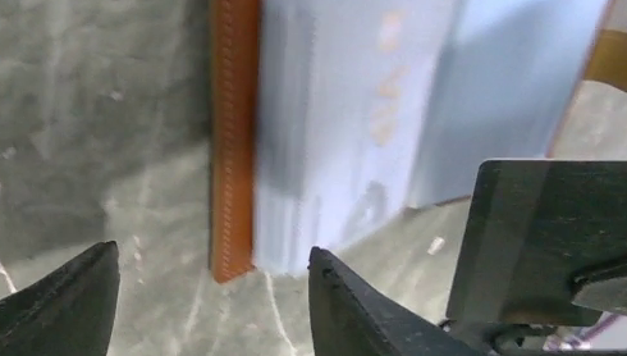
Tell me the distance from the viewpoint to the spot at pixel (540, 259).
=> Around 19.5 cm
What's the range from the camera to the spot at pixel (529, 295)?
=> Around 20.7 cm
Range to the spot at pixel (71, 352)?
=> Around 10.0 cm
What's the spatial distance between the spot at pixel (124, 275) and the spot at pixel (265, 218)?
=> Around 4.7 cm
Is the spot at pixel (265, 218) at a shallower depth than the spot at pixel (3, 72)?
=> No
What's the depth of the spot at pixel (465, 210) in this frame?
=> Around 27.3 cm
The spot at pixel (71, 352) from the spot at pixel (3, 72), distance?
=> Around 6.2 cm
